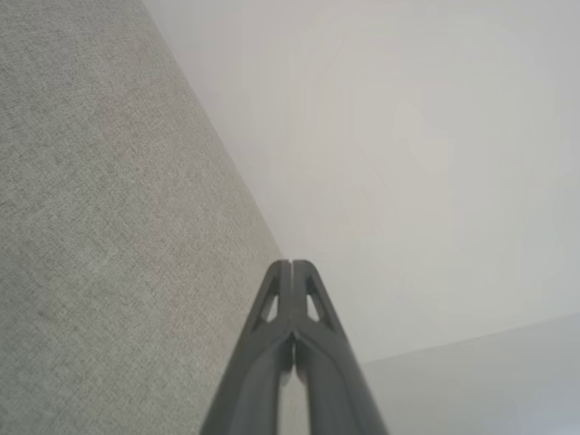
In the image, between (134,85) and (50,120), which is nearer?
(50,120)

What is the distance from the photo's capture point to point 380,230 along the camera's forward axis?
0.71 metres

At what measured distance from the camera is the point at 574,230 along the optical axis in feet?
2.07

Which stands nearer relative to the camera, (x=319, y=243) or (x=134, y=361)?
(x=134, y=361)

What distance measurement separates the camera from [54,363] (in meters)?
0.17

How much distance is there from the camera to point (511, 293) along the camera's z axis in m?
0.73

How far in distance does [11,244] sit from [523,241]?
0.74m

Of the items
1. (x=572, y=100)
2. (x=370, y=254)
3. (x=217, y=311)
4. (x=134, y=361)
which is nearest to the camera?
(x=134, y=361)

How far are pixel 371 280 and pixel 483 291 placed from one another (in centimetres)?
21.7

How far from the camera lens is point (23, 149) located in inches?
7.31

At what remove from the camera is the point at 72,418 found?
169 millimetres

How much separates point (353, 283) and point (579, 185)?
426 millimetres

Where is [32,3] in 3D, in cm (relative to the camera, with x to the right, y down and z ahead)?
(-15.7, -13.0, 22.5)

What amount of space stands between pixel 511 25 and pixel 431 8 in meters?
0.11

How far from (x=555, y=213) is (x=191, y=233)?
61.8 centimetres

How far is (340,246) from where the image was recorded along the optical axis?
0.74 m

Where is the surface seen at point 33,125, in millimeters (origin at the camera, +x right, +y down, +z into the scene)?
(-132, -48, 195)

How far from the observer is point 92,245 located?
0.20 m

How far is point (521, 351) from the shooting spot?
2.634 ft

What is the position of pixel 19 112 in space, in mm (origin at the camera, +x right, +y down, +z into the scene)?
(-137, -53, 190)

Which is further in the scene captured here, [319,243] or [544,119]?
[319,243]

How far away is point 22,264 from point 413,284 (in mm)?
705

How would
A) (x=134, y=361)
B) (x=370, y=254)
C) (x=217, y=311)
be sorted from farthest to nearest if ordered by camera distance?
1. (x=370, y=254)
2. (x=217, y=311)
3. (x=134, y=361)
